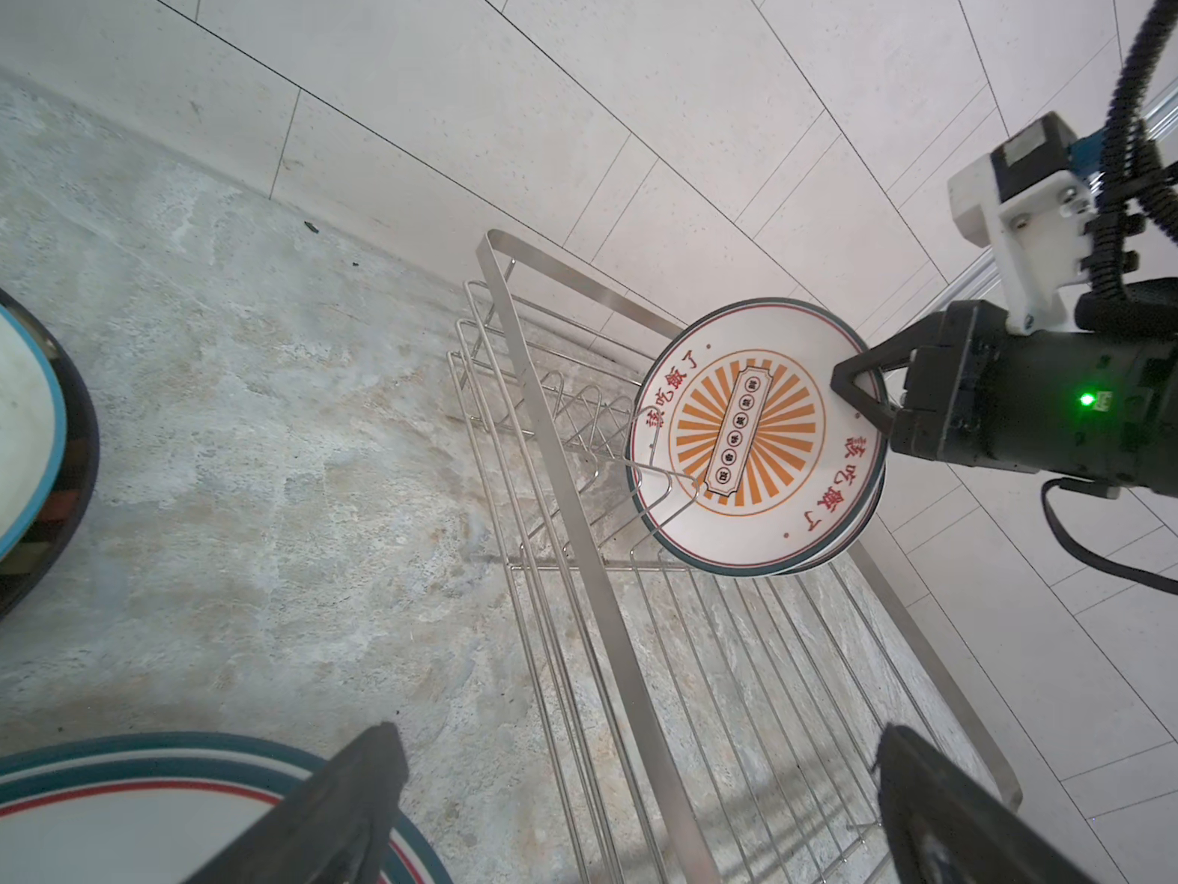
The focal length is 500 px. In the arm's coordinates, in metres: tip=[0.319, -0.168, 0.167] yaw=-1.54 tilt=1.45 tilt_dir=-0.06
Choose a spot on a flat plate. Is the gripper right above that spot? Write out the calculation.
Flat plate: pixel (99, 826)
Where the gripper would land: below the image
Error right in the image ~ -0.081 m
Error up in the image ~ 0.010 m
Image right, in the arm's axes = (cos(yaw), sin(yaw)) = (cos(-1.54), sin(-1.54)) = (0.031, -1.000)
Image up, in the arm's axes = (-sin(yaw), cos(yaw)) = (1.000, 0.031)
Move = error right * image right + error up * image up = -0.081 * (0.031, -1.000) + 0.010 * (1.000, 0.031) = (0.007, 0.081) m
Goal = tip + move = (0.319, -0.168) + (0.007, 0.081) = (0.326, -0.087) m
Length of the move = sqrt(0.007**2 + 0.081**2) = 0.081 m
Lined up (within 0.02 m)? 0.081 >= 0.02, so no
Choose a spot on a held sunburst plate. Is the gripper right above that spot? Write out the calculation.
Held sunburst plate: pixel (745, 444)
Where the gripper would land: below the image
Error right in the image ~ 0.116 m
Error up in the image ~ 0.239 m
Image right, in the arm's axes = (cos(yaw), sin(yaw)) = (cos(-1.54), sin(-1.54)) = (0.031, -1.000)
Image up, in the arm's axes = (-sin(yaw), cos(yaw)) = (1.000, 0.031)
Move = error right * image right + error up * image up = 0.116 * (0.031, -1.000) + 0.239 * (1.000, 0.031) = (0.243, -0.109) m
Goal = tip + move = (0.319, -0.168) + (0.243, -0.109) = (0.562, -0.277) m
Length of the move = sqrt(0.243**2 + (-0.109)**2) = 0.266 m
Lined up (within 0.02 m)? 0.266 >= 0.02, so no
